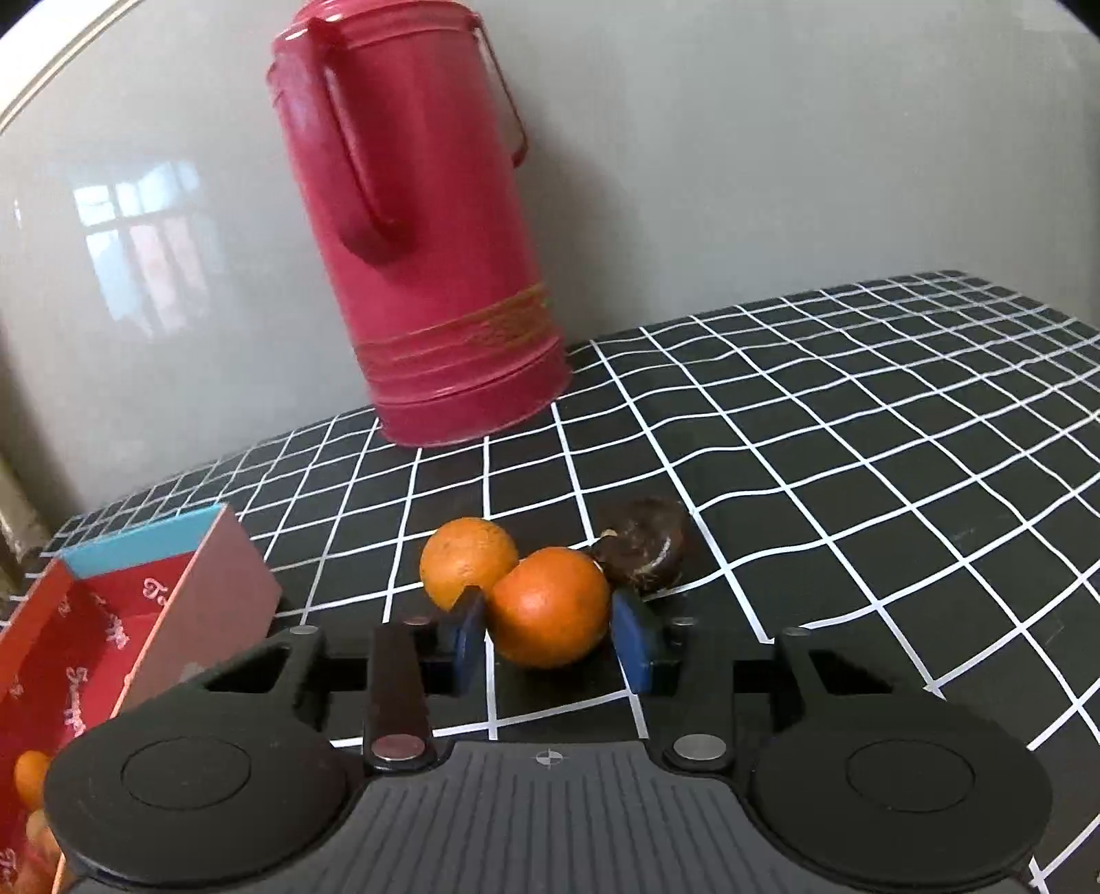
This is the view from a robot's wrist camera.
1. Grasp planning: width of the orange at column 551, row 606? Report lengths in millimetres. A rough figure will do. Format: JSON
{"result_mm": 40}
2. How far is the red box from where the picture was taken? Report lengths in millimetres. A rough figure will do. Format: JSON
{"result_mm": 230}
